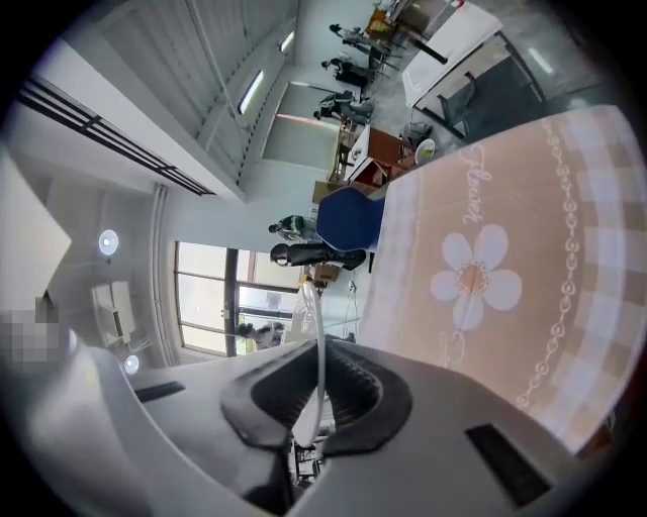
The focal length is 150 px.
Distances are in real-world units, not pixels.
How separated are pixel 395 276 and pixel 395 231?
0.13 m

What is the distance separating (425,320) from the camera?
0.927 feet

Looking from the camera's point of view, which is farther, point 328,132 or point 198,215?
point 328,132

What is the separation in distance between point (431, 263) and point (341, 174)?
3.45 meters

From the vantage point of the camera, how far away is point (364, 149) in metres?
1.24

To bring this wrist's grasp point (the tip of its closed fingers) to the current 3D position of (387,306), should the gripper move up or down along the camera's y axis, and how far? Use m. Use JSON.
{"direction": "down", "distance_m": 0.071}

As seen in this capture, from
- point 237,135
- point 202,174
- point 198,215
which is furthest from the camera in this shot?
point 198,215

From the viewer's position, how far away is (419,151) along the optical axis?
109.9 cm

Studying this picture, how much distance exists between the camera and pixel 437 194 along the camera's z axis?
282mm

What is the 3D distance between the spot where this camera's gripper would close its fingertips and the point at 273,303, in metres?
4.20

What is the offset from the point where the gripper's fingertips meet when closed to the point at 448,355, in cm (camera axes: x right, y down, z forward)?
(23.3, 11.5, 10.2)

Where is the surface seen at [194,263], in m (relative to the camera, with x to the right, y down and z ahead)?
(-3.437, -0.020, 3.376)

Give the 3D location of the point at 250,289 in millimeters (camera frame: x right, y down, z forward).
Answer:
(-1948, 676, 3803)

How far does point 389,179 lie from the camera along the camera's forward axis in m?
1.57

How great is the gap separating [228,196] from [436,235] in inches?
140.86

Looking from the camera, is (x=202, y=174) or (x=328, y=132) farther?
(x=328, y=132)

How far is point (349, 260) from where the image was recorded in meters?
1.33

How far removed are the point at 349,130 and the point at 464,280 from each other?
4152mm

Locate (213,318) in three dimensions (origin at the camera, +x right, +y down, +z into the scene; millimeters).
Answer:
(-3091, 1541, 3639)

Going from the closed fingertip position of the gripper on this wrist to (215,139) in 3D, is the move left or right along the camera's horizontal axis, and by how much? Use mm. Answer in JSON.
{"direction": "left", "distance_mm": 1714}

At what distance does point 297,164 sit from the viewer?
3.35 meters

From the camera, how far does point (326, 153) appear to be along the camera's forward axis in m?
3.45

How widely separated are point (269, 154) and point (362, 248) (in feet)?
12.20

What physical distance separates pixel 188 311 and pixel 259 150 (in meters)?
4.76

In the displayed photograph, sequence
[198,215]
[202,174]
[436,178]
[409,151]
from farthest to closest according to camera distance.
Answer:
[198,215]
[202,174]
[409,151]
[436,178]

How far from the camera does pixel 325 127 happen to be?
3.35 metres

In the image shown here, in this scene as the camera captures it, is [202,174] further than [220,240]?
No
